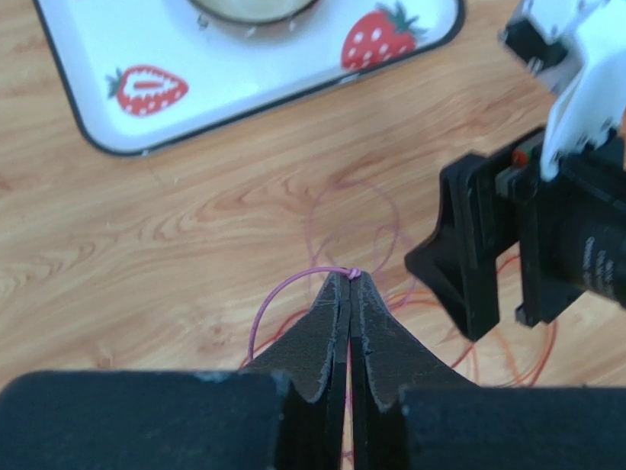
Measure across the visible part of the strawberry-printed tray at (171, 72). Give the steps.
True size ≈ 32.6 cm
Edges: (52, 49), (428, 49)
Apparent size = 428 - 52 = 376 px
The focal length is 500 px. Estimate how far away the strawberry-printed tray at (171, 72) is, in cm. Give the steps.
Depth = focal length × true size / apparent size = 500 × 32.6 / 376 = 43.4 cm
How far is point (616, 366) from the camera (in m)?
0.423
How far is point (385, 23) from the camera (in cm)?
45.3
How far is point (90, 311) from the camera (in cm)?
39.9
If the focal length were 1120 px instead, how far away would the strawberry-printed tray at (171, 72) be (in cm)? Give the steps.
Depth = focal length × true size / apparent size = 1120 × 32.6 / 376 = 97.1 cm
